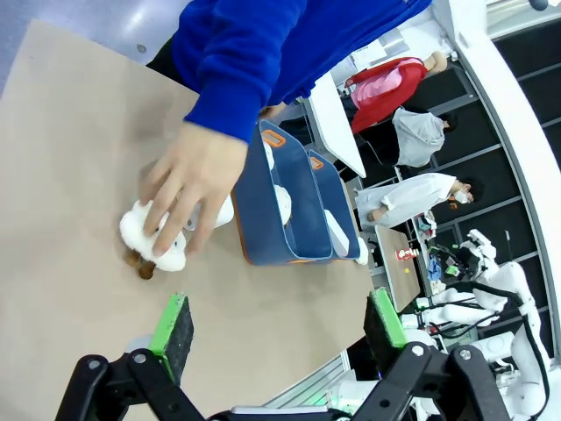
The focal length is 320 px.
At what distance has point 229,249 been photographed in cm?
54.0

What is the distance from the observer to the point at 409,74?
218.0 cm

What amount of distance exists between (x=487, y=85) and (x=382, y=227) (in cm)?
330.2

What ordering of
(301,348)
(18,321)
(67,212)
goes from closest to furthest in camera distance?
(18,321) < (67,212) < (301,348)

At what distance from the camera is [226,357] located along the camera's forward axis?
44.8cm

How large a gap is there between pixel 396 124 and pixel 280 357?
297.8 cm

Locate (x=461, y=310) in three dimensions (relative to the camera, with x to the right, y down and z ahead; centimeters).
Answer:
(117.8, 62.1, 177.1)

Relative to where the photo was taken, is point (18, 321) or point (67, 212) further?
point (67, 212)

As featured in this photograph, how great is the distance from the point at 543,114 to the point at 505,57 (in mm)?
1023

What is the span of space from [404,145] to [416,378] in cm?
336.9

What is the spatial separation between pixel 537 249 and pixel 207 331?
15.692 feet

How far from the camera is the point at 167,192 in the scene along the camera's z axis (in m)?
0.325

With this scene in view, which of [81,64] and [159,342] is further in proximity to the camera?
[81,64]

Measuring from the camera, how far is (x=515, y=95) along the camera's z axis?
342.0 centimetres

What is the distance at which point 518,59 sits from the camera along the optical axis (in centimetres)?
334.8

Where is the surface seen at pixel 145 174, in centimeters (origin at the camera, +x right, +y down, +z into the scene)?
(-19.6, -5.8, 43.2)

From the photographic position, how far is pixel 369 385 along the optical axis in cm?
94.5

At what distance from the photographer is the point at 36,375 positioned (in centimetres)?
21.6

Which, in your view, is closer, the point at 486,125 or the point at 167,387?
the point at 167,387

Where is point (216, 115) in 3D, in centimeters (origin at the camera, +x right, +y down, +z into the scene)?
(-7.1, -11.1, 33.8)

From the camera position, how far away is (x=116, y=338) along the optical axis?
31.3 centimetres

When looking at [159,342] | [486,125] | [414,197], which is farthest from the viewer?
[486,125]

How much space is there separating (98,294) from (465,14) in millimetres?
4724
